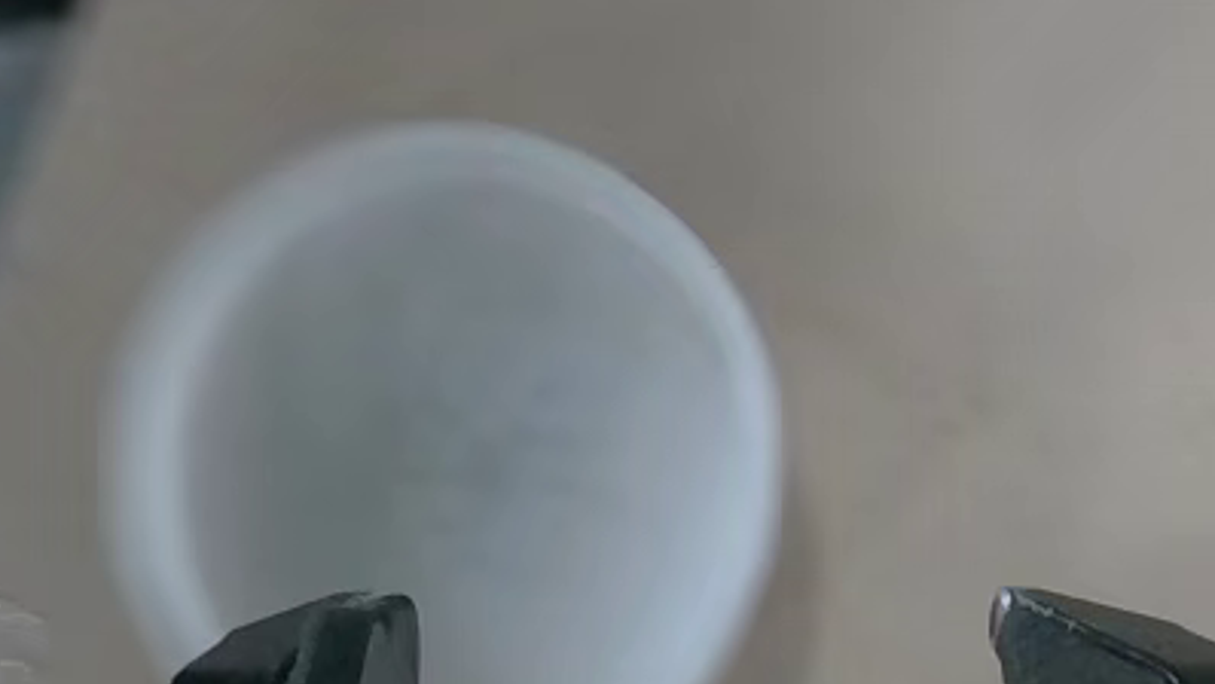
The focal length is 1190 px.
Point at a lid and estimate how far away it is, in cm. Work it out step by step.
Location: (450, 456)
Edges: (167, 276), (737, 636)
Apparent size = √((737 - 167)² + (636 - 276)²) = 674 px
Real size ≈ 6.8 cm
Distance = focal length · real size / apparent size = 1190 · 6.8 / 674 = 12.0 cm
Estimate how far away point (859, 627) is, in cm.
11.5
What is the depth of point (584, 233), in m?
0.117
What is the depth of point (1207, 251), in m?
0.113
